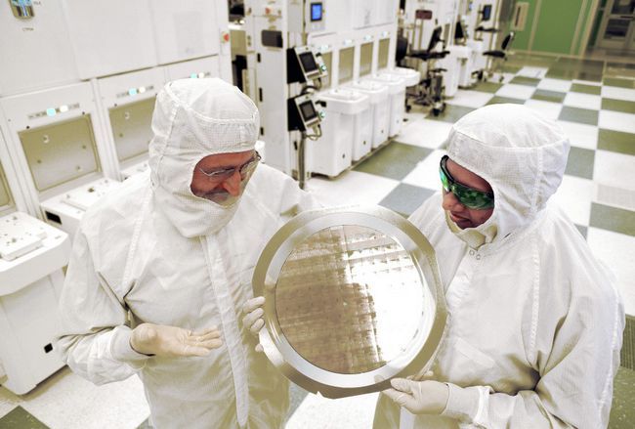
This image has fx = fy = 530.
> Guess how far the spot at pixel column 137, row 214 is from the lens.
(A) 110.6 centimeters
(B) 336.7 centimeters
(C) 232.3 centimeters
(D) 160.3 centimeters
(A) 110.6 centimeters
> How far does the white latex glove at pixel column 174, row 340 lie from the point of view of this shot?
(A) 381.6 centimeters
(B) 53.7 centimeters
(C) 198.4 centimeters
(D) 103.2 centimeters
(D) 103.2 centimeters
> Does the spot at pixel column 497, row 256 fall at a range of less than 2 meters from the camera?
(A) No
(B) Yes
(B) Yes
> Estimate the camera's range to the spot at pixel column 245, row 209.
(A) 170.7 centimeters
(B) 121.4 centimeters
(B) 121.4 centimeters
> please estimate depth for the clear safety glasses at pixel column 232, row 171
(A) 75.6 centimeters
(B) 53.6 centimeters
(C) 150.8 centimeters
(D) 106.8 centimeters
(D) 106.8 centimeters
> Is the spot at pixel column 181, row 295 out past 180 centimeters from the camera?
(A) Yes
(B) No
(B) No
